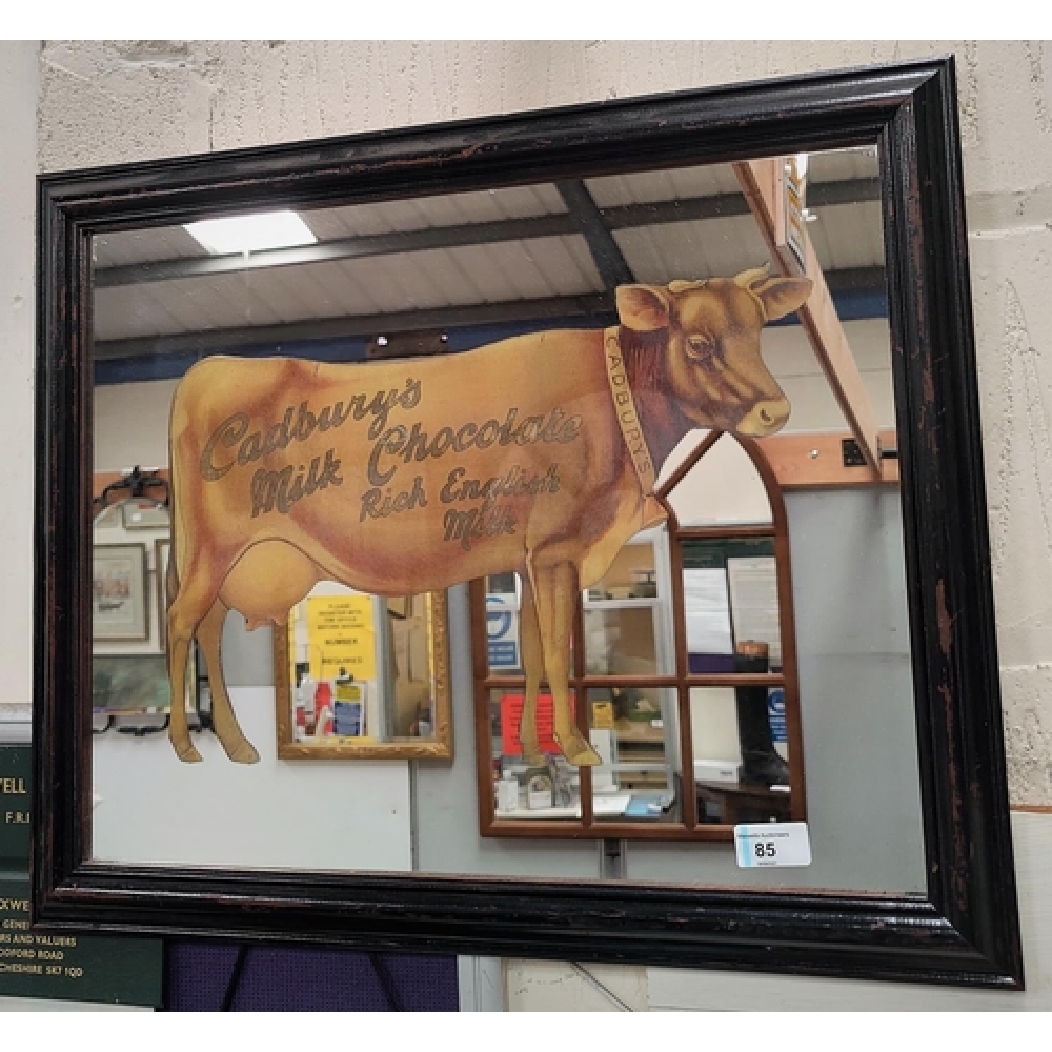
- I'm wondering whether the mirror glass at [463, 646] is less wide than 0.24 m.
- No
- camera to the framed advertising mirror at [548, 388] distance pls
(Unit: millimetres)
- 1084 mm.
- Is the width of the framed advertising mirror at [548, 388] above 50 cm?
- Yes
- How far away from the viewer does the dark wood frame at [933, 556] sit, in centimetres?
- The camera is 101.6 cm from the dark wood frame at [933, 556].
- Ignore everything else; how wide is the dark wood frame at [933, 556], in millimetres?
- I'd say 654 mm.
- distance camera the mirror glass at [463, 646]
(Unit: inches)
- 42.8 in.
